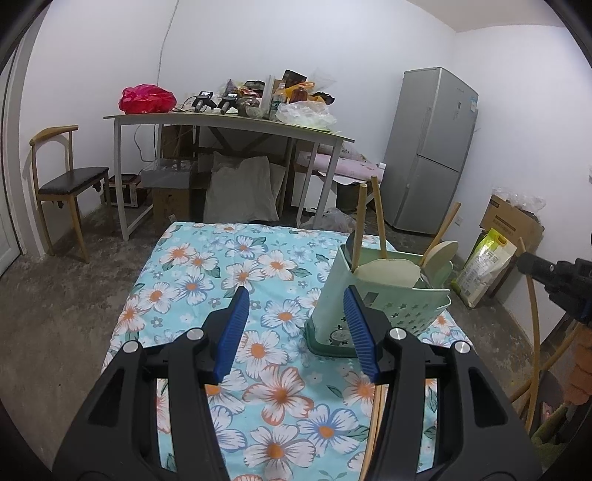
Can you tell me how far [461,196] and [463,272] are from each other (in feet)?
3.34

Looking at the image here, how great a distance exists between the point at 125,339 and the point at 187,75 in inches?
92.65

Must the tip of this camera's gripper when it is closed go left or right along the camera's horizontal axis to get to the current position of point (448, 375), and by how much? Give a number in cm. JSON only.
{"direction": "right", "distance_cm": 5.3}

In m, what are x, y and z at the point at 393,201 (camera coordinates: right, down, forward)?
(0.915, -0.323, 2.015)

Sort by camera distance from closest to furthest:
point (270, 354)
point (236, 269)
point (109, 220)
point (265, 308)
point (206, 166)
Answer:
point (270, 354)
point (265, 308)
point (236, 269)
point (109, 220)
point (206, 166)

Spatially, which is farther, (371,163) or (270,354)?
(371,163)

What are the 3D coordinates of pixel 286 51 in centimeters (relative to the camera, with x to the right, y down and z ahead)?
(-9.8, -173.1, 162.5)

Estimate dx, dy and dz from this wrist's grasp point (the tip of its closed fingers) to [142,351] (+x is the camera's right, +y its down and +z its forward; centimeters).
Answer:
(-5.5, 0.7, -7.1)

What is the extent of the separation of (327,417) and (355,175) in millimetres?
1935

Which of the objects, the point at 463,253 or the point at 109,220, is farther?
the point at 463,253

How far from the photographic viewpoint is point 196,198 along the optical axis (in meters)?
1.33

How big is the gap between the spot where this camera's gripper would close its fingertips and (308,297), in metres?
0.22

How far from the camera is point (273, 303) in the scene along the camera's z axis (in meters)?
0.32

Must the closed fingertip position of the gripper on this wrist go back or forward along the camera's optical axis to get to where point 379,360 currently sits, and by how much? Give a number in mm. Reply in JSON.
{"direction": "back", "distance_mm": 64}

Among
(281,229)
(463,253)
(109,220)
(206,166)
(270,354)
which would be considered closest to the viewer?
(270,354)

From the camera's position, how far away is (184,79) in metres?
1.62

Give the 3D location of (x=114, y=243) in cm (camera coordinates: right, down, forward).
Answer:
(-106.7, 4.6, 101.3)

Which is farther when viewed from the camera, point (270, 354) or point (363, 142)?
point (363, 142)

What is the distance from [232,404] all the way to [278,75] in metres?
2.29

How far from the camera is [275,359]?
23.5 cm

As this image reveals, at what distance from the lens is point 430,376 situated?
2.40 inches

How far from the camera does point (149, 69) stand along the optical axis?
1.38m

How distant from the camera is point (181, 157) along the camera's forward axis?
130.0 centimetres

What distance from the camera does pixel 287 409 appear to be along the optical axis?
0.609ft

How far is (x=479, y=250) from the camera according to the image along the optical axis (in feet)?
3.92

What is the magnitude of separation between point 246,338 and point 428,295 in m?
0.21

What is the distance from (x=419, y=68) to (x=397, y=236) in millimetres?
1916
